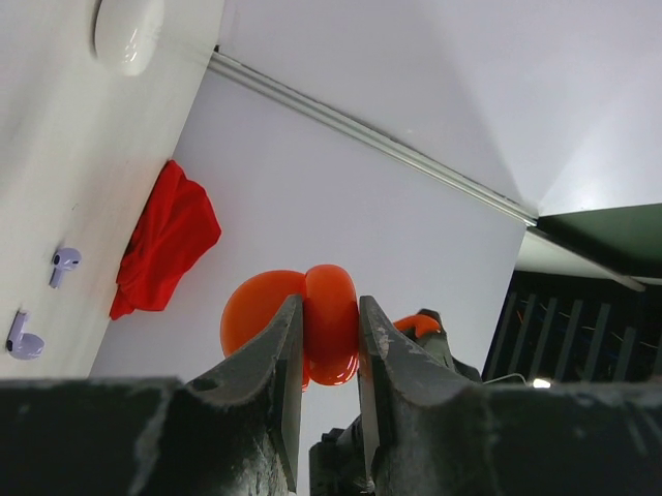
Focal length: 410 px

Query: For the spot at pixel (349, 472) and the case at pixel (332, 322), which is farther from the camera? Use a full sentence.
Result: Given the spot at pixel (349, 472) and the case at pixel (332, 322), the farther one from the lens is the spot at pixel (349, 472).
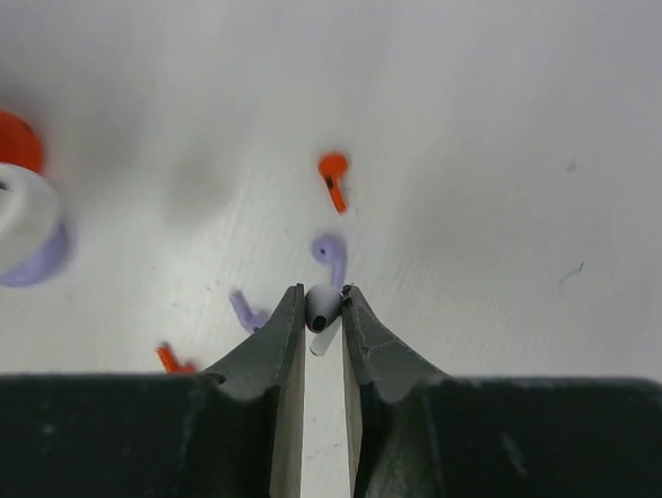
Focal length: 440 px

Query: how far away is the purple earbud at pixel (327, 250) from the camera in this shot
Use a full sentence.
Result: The distance between the camera and the purple earbud at pixel (327, 250) comes out to 23.9cm.
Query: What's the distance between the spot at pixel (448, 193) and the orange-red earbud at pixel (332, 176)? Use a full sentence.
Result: The distance from the spot at pixel (448, 193) to the orange-red earbud at pixel (332, 176) is 6.5cm.
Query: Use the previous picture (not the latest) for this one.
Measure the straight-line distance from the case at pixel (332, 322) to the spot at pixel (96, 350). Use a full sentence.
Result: The distance of the case at pixel (332, 322) from the spot at pixel (96, 350) is about 68.8cm.
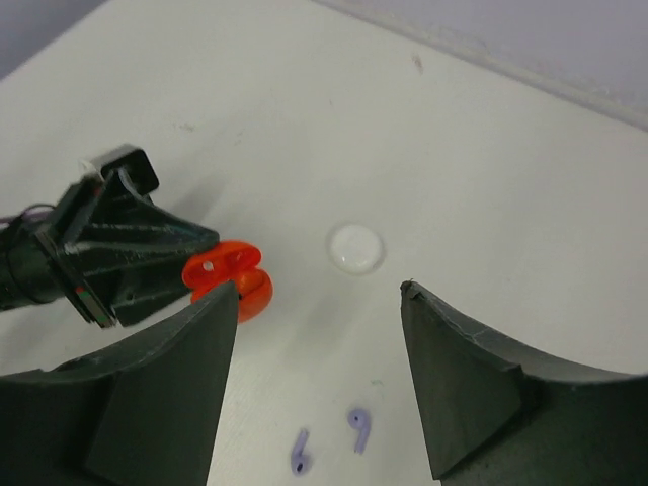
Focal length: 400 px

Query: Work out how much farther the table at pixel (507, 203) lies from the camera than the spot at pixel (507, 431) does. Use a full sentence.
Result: Depth-wise, the table at pixel (507, 203) exceeds the spot at pixel (507, 431) by 33.7cm.
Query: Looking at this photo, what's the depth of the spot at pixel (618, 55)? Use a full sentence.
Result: The camera sees the spot at pixel (618, 55) at a depth of 39.3cm.
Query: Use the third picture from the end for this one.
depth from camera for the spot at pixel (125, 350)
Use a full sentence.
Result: The distance between the camera and the spot at pixel (125, 350) comes out to 76.9cm.
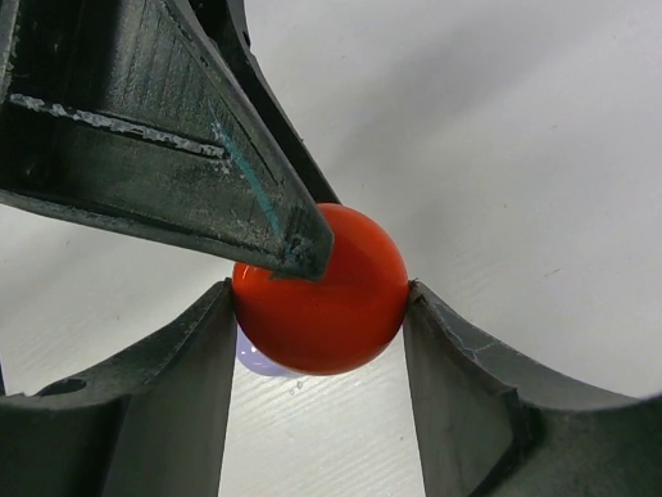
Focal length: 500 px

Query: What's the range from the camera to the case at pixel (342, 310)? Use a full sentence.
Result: The distance from the camera to the case at pixel (342, 310) is 12.8cm.
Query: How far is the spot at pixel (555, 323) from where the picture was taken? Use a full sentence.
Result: The photo places the spot at pixel (555, 323) at a depth of 22.2cm.
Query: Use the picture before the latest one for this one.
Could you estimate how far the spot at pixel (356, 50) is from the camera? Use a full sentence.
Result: The estimated depth of the spot at pixel (356, 50) from the camera is 50.6cm.
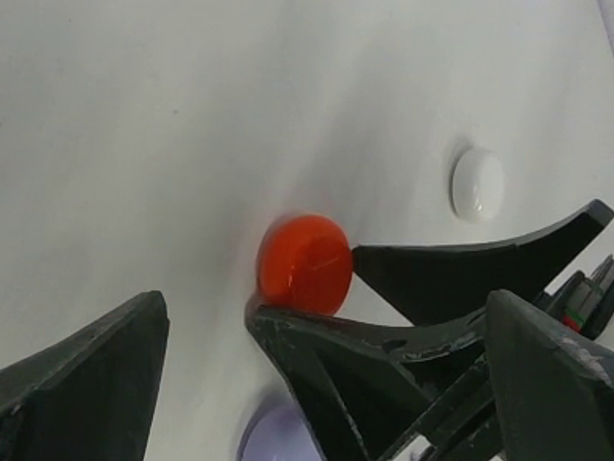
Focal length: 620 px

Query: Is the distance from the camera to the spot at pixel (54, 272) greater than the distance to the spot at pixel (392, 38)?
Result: no
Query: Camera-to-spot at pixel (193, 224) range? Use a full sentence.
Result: The spot at pixel (193, 224) appears at a camera distance of 23.4cm.
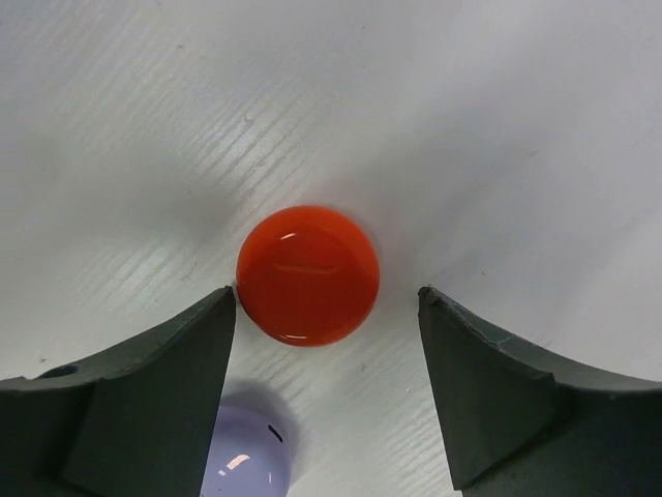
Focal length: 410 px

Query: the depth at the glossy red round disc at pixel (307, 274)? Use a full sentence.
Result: Looking through the camera, the glossy red round disc at pixel (307, 274) is about 13.3cm away.
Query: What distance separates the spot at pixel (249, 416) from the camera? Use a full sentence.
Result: From the viewpoint of this photo, the spot at pixel (249, 416) is 14.7cm away.
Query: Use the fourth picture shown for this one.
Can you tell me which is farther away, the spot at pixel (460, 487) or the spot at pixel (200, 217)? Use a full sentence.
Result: Of the spot at pixel (460, 487) and the spot at pixel (200, 217), the one sitting further away is the spot at pixel (200, 217).
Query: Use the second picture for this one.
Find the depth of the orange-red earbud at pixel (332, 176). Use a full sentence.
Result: The distance from the camera to the orange-red earbud at pixel (332, 176) is 23.6cm.
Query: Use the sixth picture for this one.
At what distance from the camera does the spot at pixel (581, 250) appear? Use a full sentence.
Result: The distance from the camera to the spot at pixel (581, 250) is 14.6cm.
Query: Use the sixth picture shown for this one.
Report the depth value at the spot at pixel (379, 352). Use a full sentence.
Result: The distance between the lens and the spot at pixel (379, 352) is 15.5cm.
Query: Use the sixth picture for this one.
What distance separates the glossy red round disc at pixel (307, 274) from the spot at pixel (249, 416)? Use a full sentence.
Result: The 3D distance between the glossy red round disc at pixel (307, 274) and the spot at pixel (249, 416) comes to 5.9cm.
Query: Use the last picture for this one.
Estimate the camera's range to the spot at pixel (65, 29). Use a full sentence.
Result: Along the camera's viewing axis, the spot at pixel (65, 29) is 13.6cm out.
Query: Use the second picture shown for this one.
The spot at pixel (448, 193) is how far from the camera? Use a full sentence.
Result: The scene depth at the spot at pixel (448, 193) is 24.5cm.
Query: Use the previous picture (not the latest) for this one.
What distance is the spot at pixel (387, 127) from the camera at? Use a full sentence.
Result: The scene depth at the spot at pixel (387, 127) is 32.8cm.
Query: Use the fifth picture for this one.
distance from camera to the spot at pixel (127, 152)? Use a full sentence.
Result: The z-distance from the camera to the spot at pixel (127, 152) is 21.0cm.
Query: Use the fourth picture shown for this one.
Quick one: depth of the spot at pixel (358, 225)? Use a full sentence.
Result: The spot at pixel (358, 225) has a depth from the camera of 13.0cm.
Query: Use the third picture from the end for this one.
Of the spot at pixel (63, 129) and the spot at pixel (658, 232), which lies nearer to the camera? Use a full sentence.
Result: When the spot at pixel (63, 129) and the spot at pixel (658, 232) are compared by distance to the camera, the closer is the spot at pixel (63, 129).
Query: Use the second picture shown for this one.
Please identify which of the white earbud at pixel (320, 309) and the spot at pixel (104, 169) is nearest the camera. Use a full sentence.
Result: Of the spot at pixel (104, 169) and the white earbud at pixel (320, 309), the one nearer the lens is the white earbud at pixel (320, 309).
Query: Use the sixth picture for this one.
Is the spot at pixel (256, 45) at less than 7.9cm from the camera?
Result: no
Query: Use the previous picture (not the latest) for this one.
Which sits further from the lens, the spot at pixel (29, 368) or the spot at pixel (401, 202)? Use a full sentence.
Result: Of the spot at pixel (401, 202) and the spot at pixel (29, 368), the camera is farther from the spot at pixel (401, 202).
